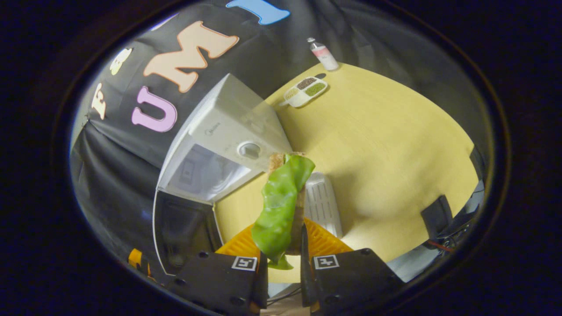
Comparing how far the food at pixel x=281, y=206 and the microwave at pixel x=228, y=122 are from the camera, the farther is the microwave.
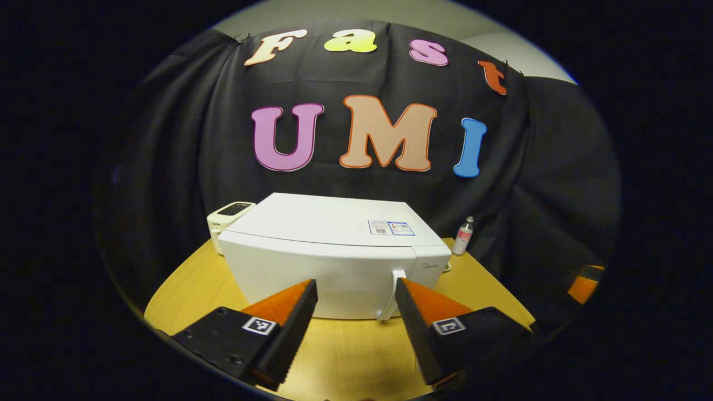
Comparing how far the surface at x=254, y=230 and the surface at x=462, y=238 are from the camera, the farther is the surface at x=462, y=238.
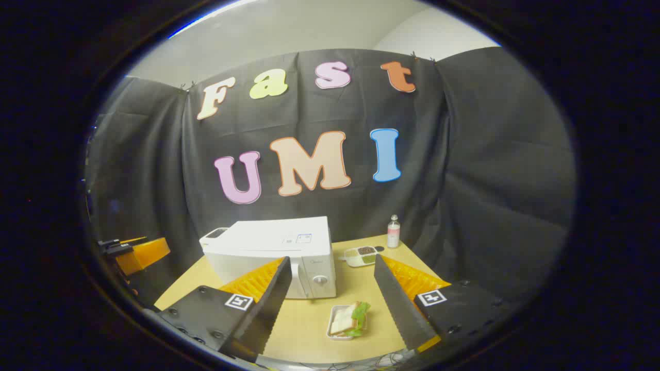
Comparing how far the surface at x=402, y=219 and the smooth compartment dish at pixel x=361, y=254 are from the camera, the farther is the surface at x=402, y=219.
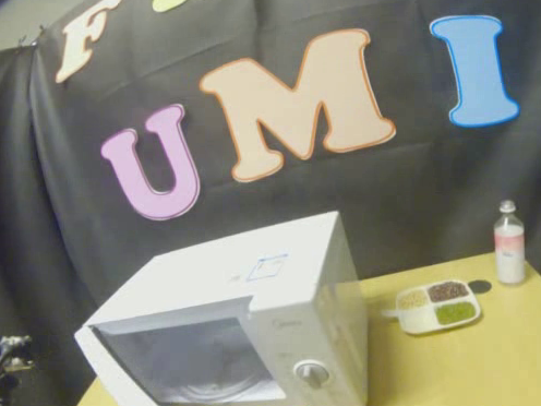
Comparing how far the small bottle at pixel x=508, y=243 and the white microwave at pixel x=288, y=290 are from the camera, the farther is the small bottle.
